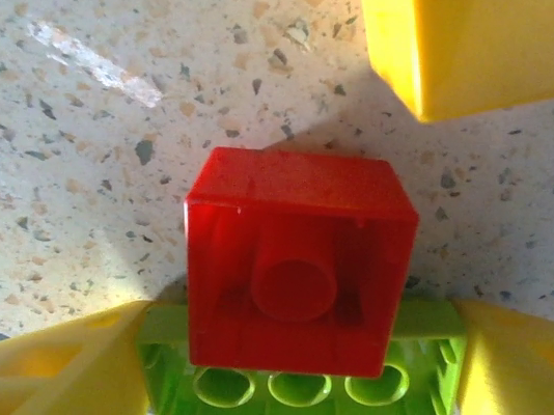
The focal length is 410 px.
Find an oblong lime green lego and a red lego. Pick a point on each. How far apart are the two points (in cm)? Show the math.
Oblong lime green lego: at (299, 389), depth ≈ 8.7 cm
Red lego: at (299, 270), depth ≈ 6.3 cm
Gap in the image plane ≈ 3.2 cm
Depth gap = 8.7 − 6.3 = 2.4 cm
Straight-line distance = √(gap in the image plane² + depth gap²) = √(3.2² + 2.4²) = 4.0 cm
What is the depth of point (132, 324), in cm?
7.8
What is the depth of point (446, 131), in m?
0.075
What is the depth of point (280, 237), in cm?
6.2
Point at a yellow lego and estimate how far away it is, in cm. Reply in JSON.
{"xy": [501, 10], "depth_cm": 3.7}
